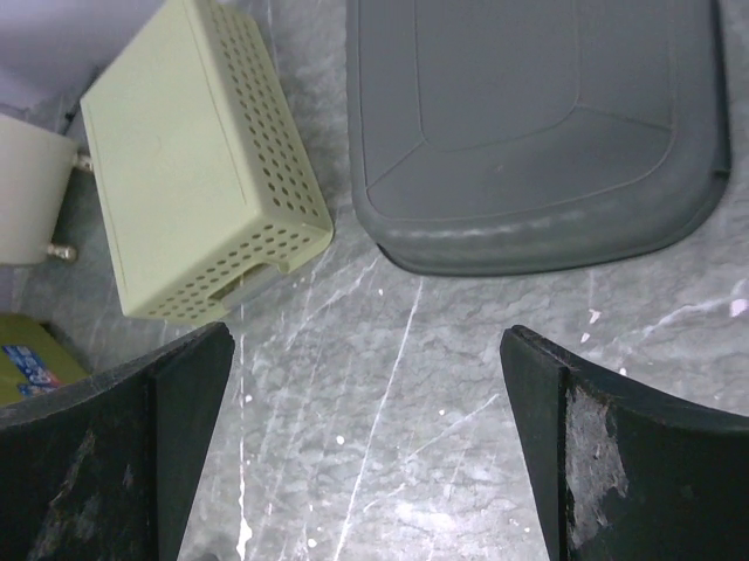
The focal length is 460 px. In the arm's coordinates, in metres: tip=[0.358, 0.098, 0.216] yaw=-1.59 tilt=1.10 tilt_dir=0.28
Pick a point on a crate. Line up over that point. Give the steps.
Crate: at (214, 209)
Going straight down, the gripper lands at: (525, 335)
Gap right in the picture ≈ -0.225 m
Gap up in the picture ≈ 0.102 m
Picture right, in the arm's axes = (cos(yaw), sin(yaw)) = (cos(-1.59), sin(-1.59)) = (-0.019, -1.000)
Picture up, in the arm's axes = (-sin(yaw), cos(yaw)) = (1.000, -0.019)
Move = gap right × picture right + gap up × picture up = -0.225 × (-0.019, -1.000) + 0.102 × (1.000, -0.019) = (0.106, 0.223) m
Goal = tip + move = (0.358, 0.098) + (0.106, 0.223) = (0.464, 0.321) m
Length of the move = √(0.106² + 0.223²) = 0.247 m
Already lined up (within 0.02 m)? 0.247 ≥ 0.02, so no
